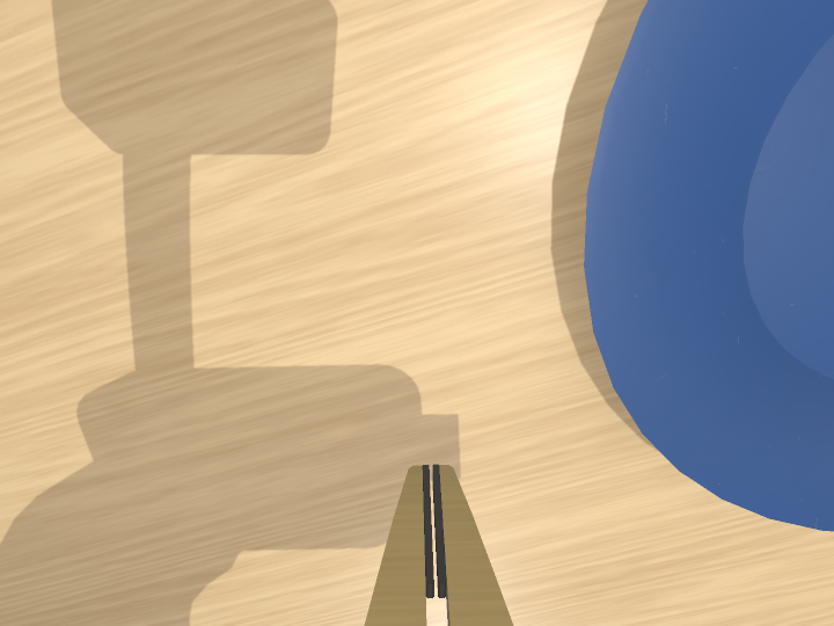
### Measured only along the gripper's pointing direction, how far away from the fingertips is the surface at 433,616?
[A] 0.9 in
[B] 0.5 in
A

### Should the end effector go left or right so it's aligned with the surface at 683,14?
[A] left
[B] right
B

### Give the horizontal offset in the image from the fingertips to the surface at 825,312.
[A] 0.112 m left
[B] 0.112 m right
B

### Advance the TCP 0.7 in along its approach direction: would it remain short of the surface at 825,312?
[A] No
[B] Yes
B

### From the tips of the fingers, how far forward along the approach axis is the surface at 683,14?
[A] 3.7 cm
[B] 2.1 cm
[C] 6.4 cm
A

